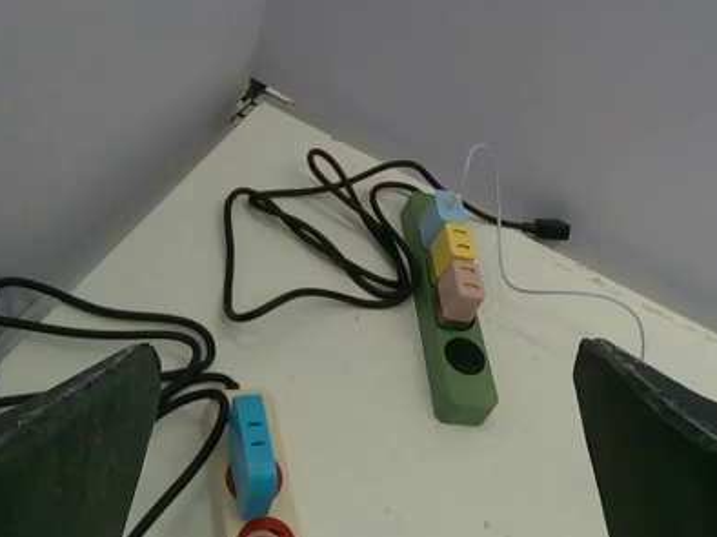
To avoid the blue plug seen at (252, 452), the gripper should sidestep right.
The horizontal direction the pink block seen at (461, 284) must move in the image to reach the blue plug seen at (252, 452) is left.
